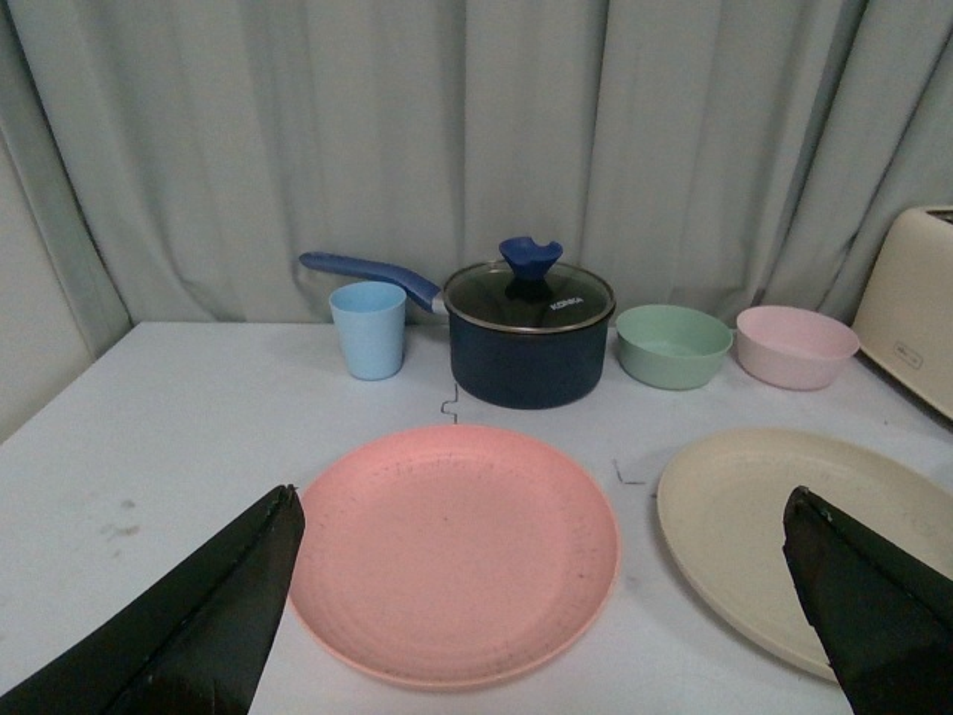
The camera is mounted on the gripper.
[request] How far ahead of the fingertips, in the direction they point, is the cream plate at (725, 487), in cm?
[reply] That'd be 28.3 centimeters.
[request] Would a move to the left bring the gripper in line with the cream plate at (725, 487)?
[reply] no
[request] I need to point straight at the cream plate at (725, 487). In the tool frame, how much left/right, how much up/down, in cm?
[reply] You'd move 19.1 centimeters right and 25.1 centimeters down.
